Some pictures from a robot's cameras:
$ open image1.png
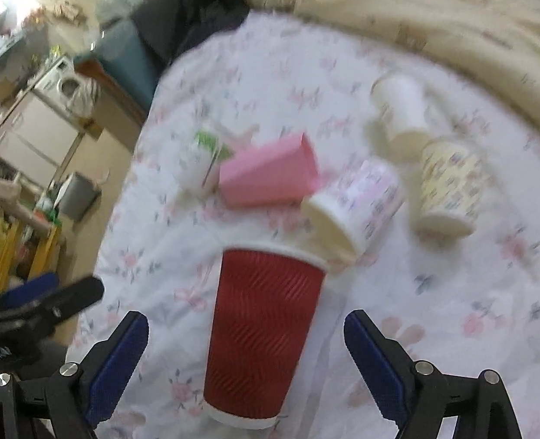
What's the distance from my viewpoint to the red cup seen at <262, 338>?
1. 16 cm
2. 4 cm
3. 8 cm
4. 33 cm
1. 16 cm
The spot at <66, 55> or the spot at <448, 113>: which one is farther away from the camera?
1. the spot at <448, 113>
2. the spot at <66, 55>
2. the spot at <66, 55>
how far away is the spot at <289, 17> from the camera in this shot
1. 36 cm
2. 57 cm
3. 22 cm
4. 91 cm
2. 57 cm
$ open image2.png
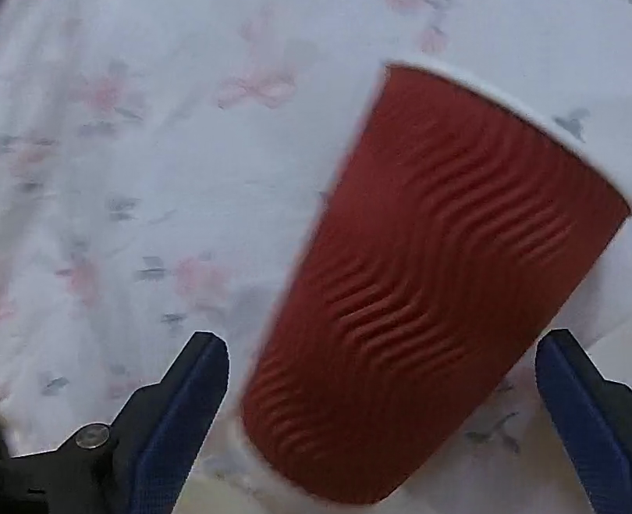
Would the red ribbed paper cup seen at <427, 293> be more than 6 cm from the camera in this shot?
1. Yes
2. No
1. Yes
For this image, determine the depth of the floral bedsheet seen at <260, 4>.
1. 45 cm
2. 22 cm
2. 22 cm
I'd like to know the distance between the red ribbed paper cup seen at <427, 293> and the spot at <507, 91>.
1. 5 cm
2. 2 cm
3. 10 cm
3. 10 cm
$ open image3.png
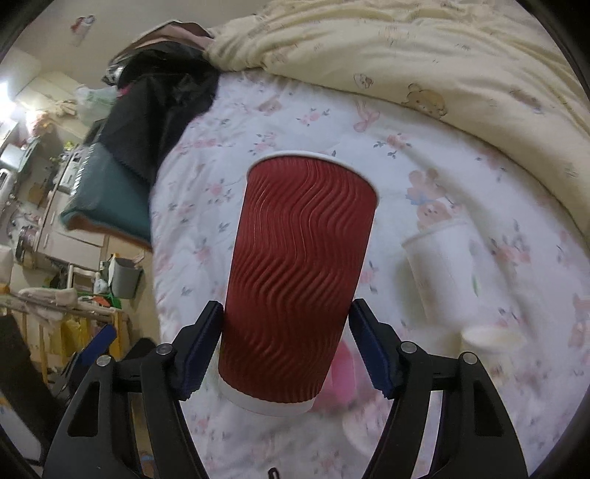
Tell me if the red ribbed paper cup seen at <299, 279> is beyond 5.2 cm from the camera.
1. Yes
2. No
1. Yes
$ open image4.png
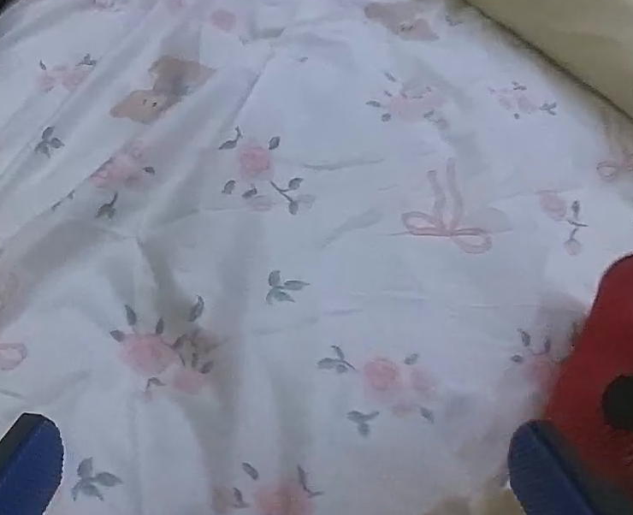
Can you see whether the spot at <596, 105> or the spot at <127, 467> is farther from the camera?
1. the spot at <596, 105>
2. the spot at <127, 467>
1. the spot at <596, 105>
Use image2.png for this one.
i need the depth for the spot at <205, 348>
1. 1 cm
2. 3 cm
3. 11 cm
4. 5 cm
3. 11 cm
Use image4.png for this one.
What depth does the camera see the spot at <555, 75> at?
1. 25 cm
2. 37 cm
2. 37 cm
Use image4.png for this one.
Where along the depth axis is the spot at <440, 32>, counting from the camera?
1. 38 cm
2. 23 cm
1. 38 cm
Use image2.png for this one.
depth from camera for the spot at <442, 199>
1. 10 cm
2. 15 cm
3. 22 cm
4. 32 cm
1. 10 cm
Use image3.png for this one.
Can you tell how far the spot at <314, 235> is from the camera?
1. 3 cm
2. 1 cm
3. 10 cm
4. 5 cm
3. 10 cm
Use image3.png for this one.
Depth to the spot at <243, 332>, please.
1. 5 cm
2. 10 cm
2. 10 cm
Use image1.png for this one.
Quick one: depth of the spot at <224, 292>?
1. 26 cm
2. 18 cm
2. 18 cm
